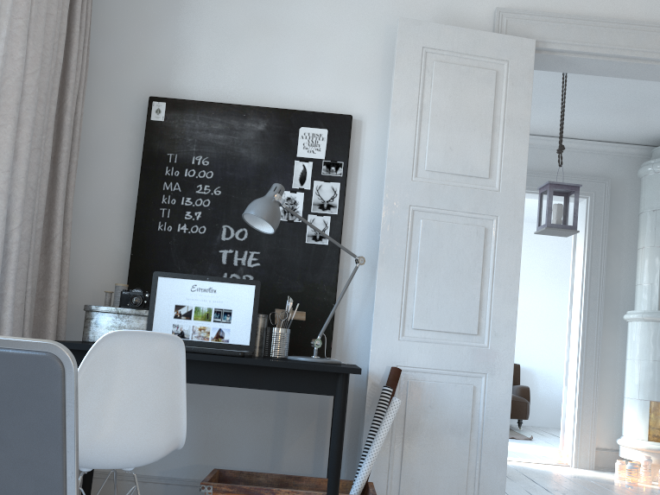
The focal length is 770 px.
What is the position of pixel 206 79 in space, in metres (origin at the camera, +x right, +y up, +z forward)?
(-0.59, 0.80, 3.68)

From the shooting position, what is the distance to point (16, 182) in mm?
2879

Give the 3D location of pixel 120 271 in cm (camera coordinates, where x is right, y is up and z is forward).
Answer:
(-97, -11, 356)

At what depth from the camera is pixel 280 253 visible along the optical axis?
138 inches

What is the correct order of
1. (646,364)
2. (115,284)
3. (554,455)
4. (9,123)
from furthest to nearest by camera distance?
(554,455), (646,364), (115,284), (9,123)

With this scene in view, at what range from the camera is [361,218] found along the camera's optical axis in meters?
3.59

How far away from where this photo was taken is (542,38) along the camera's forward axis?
366 cm

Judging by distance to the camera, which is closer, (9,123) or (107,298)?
(9,123)

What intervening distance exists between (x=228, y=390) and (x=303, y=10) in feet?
6.01

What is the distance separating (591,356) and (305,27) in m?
4.11

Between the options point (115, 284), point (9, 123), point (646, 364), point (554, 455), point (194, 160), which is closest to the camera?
point (9, 123)

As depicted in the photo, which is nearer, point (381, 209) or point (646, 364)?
point (381, 209)

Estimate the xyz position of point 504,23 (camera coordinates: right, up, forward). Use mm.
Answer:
(830, 1065, 3674)

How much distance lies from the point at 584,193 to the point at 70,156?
463 centimetres

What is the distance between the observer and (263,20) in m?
3.71

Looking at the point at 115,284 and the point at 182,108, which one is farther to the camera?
the point at 182,108

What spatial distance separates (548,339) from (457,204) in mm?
7564

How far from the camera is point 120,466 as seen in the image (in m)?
2.27

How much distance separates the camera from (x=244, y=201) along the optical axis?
3.54 metres

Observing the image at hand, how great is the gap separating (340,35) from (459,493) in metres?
2.19

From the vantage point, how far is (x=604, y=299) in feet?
21.6

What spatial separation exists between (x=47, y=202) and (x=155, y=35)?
984 millimetres

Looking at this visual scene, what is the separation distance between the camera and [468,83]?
140 inches
